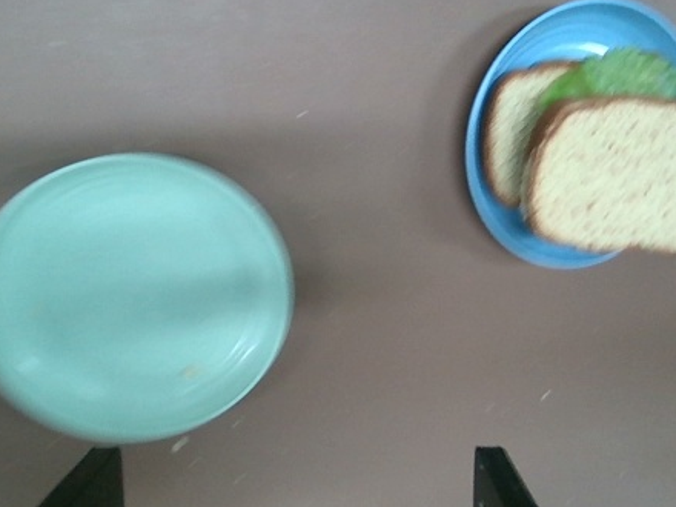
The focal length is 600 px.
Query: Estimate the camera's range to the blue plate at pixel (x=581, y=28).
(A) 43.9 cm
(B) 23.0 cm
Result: (A)
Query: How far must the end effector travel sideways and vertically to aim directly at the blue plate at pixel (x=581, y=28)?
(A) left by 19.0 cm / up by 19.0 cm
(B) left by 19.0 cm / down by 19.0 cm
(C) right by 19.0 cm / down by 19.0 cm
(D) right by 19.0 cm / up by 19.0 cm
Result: (D)
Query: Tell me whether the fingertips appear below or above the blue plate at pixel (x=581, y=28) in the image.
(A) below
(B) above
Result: (A)
